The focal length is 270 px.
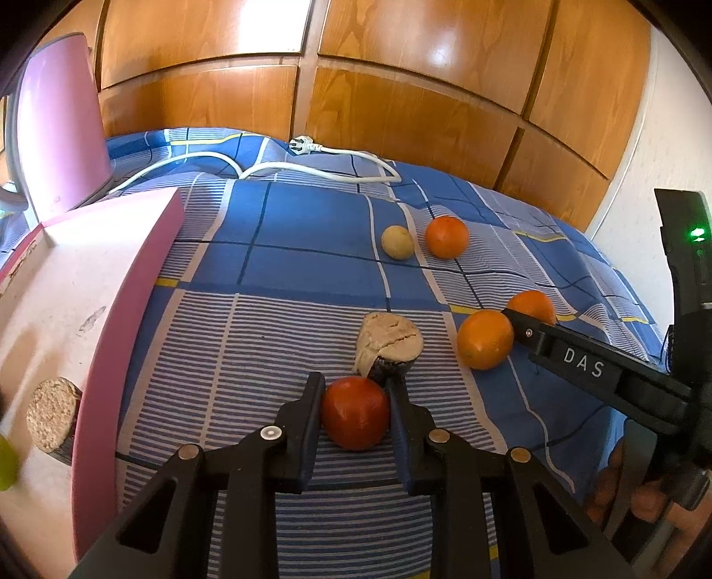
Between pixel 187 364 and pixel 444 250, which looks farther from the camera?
pixel 444 250

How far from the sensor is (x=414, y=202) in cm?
29.1

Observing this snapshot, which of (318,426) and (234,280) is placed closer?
(318,426)

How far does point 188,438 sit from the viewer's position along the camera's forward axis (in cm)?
9.0

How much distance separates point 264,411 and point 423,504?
8.0 centimetres

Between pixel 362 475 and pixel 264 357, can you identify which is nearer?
pixel 362 475

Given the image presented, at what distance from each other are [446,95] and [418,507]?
500 mm

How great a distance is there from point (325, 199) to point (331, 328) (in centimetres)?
14.5

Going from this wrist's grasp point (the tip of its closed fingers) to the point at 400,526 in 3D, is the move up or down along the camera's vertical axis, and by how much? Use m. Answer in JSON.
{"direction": "down", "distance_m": 0.051}

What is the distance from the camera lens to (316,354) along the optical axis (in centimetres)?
13.7

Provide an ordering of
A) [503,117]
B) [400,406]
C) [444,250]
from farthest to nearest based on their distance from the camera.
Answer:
[503,117], [444,250], [400,406]

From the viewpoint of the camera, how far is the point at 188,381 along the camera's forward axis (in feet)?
0.35

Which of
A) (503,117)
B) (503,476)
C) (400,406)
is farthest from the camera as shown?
(503,117)

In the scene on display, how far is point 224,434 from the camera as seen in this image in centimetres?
9.7

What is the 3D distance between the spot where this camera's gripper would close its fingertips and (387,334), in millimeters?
29

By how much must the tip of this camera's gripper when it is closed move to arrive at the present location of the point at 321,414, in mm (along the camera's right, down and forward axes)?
(-12, 6, -29)

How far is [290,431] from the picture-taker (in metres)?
0.08

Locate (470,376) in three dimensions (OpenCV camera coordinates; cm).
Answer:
(6.8, 3.8, 14.5)

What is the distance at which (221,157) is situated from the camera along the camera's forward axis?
300 mm

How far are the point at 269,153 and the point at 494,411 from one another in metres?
0.37

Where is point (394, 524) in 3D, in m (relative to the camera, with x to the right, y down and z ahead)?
(0.017, 0.085, 0.083)

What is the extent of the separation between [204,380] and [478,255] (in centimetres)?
25.0

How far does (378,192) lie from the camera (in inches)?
11.15

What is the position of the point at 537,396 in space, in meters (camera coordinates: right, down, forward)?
(0.119, 0.055, 0.141)

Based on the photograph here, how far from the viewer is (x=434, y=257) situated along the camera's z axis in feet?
0.75

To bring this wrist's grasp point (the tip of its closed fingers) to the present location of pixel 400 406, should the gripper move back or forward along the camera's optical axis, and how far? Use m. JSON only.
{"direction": "back", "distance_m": 0.037}

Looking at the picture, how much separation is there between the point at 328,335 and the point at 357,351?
0.02 metres
